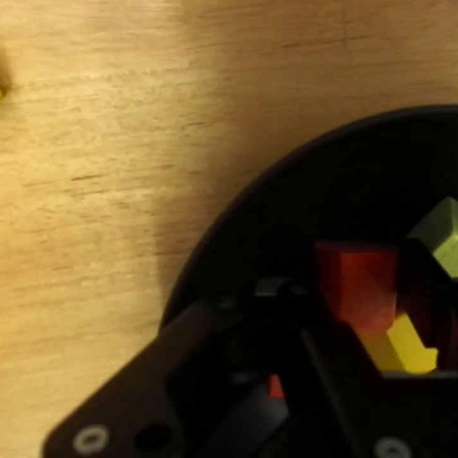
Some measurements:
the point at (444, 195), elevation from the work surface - 0.7 inches.
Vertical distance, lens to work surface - 7.5 inches.
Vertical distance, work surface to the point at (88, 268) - 0.0 inches.
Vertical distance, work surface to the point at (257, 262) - 0.8 inches.
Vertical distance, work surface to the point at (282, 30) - 0.0 inches.
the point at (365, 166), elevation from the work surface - 1.0 inches.
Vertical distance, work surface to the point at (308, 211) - 0.7 inches.
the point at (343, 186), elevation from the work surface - 0.8 inches.
